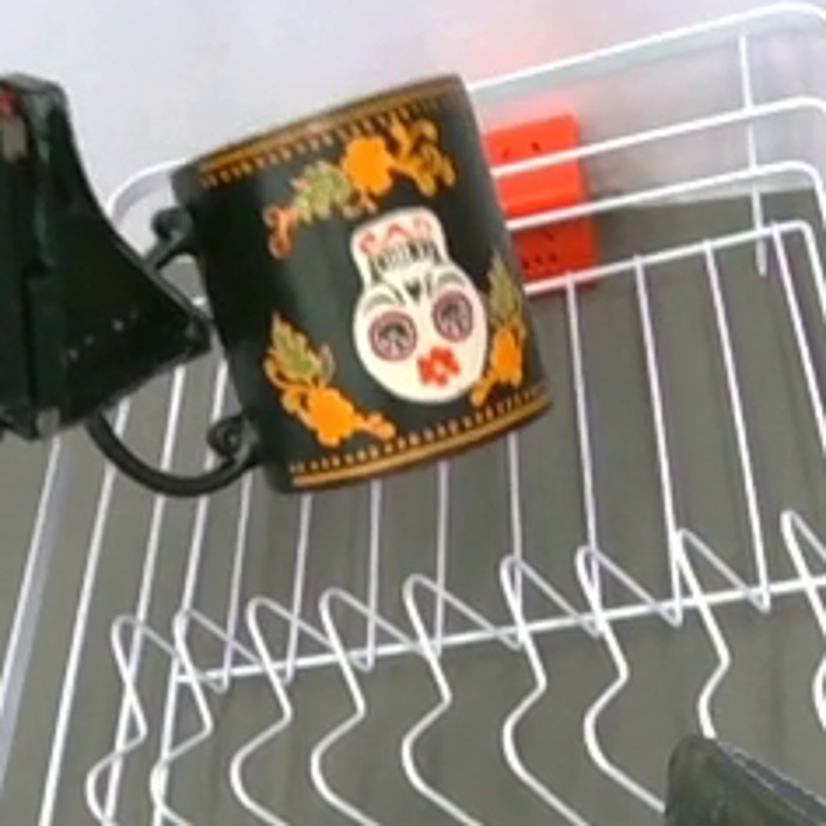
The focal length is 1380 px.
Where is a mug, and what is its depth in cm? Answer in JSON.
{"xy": [348, 229], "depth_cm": 41.3}
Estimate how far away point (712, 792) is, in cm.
13.5
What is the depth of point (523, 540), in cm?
56.2
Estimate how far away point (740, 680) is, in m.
0.495
